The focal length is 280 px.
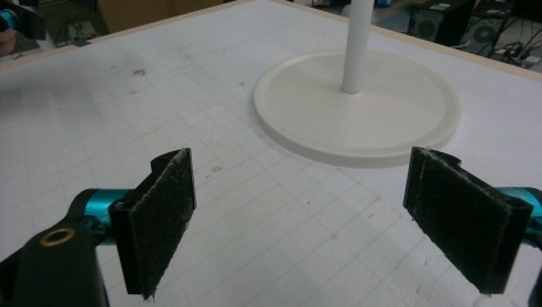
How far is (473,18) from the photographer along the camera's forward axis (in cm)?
132.6

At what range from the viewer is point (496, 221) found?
63mm

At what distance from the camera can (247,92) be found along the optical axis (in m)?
0.325

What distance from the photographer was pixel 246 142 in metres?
0.259

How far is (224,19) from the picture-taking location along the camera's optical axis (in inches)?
20.79

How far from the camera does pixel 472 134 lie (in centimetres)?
24.6

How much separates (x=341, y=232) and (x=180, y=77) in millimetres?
289

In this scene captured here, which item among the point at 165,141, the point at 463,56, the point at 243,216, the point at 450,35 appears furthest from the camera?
the point at 450,35

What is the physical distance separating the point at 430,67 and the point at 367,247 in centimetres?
27.3

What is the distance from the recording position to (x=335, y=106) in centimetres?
27.3

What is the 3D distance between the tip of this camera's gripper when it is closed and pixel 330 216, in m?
0.096

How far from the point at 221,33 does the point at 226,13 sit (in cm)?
11.6

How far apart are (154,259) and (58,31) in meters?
2.630

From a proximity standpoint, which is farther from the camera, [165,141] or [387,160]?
[165,141]

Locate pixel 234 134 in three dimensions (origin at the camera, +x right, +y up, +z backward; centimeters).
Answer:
(-3.5, 1.8, -26.9)

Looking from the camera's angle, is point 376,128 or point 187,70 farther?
point 187,70

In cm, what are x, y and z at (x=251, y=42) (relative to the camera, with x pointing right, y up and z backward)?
(-3.1, 17.4, -43.4)

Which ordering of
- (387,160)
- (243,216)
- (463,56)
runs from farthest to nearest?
(463,56) → (387,160) → (243,216)

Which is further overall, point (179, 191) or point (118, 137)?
point (118, 137)

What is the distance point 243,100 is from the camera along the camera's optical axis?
1.026 feet

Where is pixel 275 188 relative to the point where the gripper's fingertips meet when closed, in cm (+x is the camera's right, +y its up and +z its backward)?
(-0.5, -1.9, -10.4)

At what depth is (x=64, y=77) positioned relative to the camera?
389 mm

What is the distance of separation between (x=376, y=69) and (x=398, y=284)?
242mm

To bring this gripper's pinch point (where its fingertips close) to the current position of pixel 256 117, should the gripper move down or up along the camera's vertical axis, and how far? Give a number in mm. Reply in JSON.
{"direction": "up", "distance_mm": 46}

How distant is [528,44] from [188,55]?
201.8cm

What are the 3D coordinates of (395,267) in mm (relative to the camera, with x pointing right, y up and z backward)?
(75, -69, -166)

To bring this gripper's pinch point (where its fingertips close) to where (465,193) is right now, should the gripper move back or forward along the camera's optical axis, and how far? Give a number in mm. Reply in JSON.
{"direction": "back", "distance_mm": 40}
